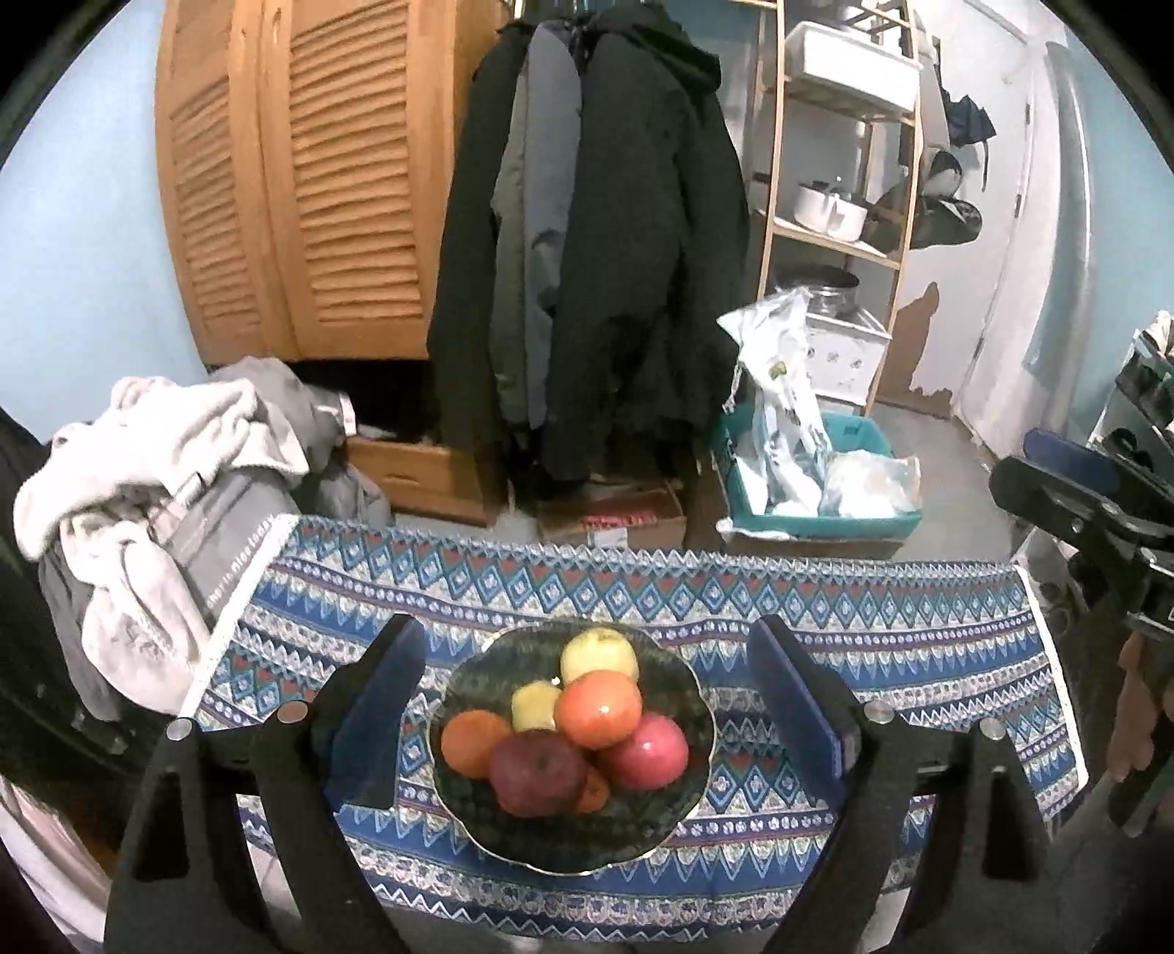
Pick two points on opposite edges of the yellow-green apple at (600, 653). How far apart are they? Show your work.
Actual span ~ 6.5 cm
Opposite edges: (559, 655), (634, 653)
Apparent span = sqrt((634 - 559)**2 + (655 - 653)**2) = 75 px
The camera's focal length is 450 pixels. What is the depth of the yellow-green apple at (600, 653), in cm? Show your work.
Depth = focal length * actual span / apparent span = 450 * 6.5 / 75 = 39.0 cm
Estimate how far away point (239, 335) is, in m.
0.725
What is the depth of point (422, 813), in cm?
30.4
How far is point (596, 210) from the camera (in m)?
0.470
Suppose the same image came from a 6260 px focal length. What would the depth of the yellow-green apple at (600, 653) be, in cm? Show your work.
Depth = focal length * actual span / apparent span = 6260 * 6.5 / 75 = 542.5 cm
